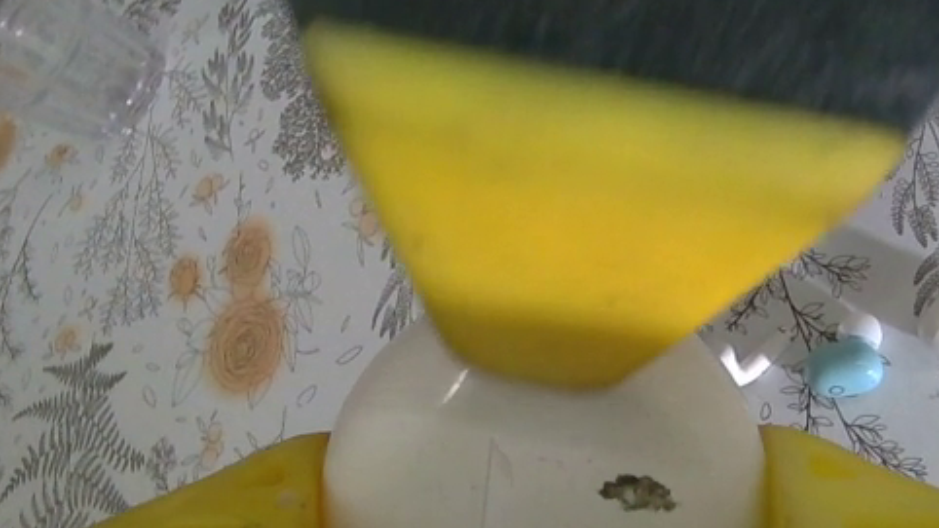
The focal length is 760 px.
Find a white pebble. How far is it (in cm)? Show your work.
Pixel: (491, 513)
Edge pixels: (326, 493), (760, 493)
Apparent span = 760 - 326 = 434 px
True span ≈ 4.4 cm
Distance = focal length * true span / apparent span = 760 * 4.4 / 434 = 7.7 cm
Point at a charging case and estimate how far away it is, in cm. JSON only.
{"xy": [846, 365], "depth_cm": 21.7}
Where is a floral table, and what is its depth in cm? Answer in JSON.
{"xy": [141, 318], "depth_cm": 36.4}
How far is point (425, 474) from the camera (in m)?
0.07
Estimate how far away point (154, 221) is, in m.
0.38
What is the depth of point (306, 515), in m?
0.07
